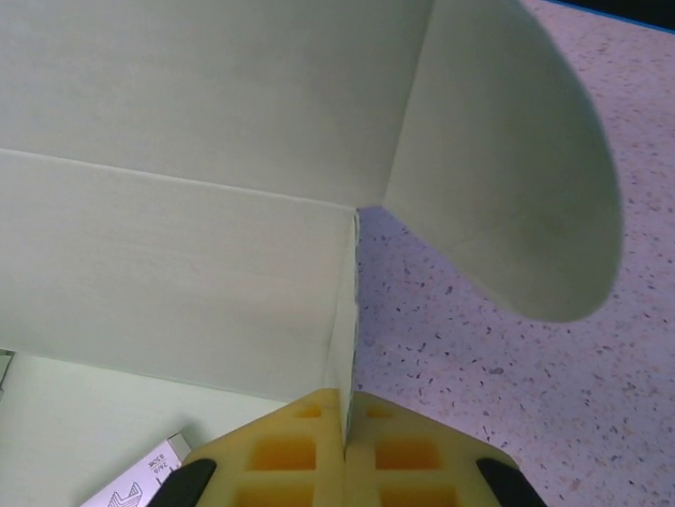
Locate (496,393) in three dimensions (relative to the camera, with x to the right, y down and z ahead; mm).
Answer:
(78, 69, 205)

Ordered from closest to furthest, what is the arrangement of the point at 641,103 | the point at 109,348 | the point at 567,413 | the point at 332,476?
the point at 332,476
the point at 109,348
the point at 567,413
the point at 641,103

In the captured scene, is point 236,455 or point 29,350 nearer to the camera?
point 236,455

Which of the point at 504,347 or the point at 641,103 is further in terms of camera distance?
the point at 641,103

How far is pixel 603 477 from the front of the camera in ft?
0.630

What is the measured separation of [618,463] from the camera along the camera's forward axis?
0.639 feet

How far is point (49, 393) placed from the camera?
0.192 meters

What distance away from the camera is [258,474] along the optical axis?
0.060 meters

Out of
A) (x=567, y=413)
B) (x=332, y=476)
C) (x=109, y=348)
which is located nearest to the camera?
(x=332, y=476)

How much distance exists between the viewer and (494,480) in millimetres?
57

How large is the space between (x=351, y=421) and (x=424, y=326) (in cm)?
15.0

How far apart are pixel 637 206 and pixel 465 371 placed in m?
0.151

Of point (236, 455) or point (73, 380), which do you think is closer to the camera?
point (236, 455)

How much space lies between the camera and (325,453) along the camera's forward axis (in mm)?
65

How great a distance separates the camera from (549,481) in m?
0.191

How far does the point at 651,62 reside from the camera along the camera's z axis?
296mm

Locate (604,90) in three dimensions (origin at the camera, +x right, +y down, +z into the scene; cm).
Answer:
(18.2, -11.1, 28.4)

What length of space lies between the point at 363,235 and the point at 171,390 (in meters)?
0.125

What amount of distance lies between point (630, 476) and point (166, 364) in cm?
21.9

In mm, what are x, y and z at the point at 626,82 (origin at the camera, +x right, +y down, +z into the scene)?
(200, -118, 288)

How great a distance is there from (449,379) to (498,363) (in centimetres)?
2.7

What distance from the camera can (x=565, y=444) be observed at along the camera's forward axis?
7.76 inches

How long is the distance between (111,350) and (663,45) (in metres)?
0.405
